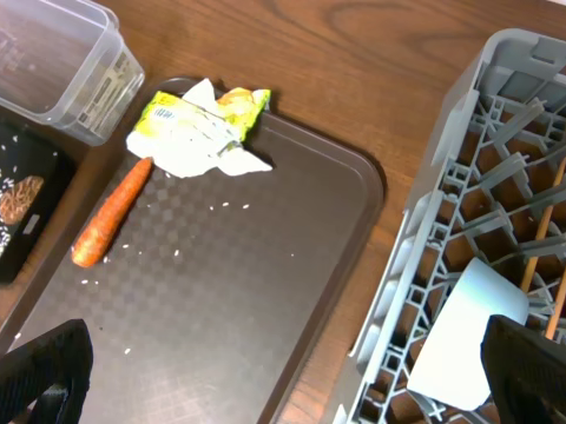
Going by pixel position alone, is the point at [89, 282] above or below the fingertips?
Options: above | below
above
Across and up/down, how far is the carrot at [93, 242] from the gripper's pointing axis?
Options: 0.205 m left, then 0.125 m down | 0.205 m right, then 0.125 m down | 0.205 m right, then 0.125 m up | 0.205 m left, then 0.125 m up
0.205 m left, then 0.125 m down
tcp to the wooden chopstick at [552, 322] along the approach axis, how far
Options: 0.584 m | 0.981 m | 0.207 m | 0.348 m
0.207 m
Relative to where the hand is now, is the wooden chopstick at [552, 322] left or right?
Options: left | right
right
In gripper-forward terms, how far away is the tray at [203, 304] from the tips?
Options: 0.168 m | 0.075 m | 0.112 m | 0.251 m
0.251 m
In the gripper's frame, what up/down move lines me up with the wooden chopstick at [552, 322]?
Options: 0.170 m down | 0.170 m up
0.170 m down
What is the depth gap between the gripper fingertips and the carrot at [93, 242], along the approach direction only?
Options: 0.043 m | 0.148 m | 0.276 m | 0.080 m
0.276 m
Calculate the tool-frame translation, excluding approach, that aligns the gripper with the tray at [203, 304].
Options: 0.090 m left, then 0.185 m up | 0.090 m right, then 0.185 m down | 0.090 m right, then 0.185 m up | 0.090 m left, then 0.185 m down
0.090 m left, then 0.185 m down
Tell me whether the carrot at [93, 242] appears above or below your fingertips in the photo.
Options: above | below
above
